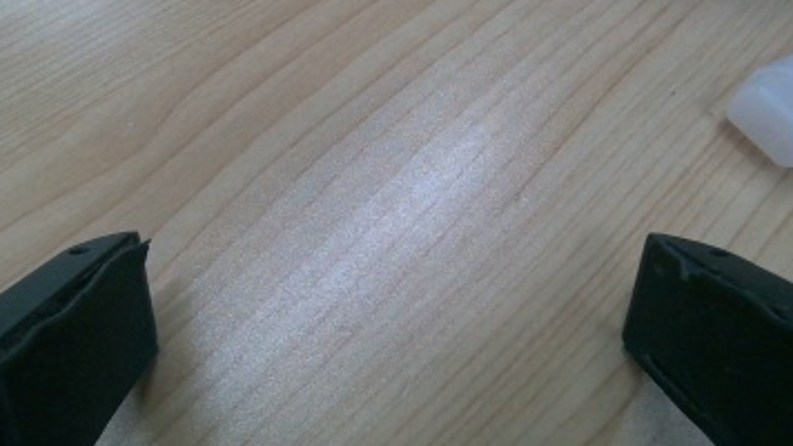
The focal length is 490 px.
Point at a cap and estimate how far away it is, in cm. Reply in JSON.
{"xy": [789, 101], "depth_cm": 10.5}
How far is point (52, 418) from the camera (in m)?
0.061
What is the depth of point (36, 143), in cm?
11.3
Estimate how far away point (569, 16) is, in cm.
13.1
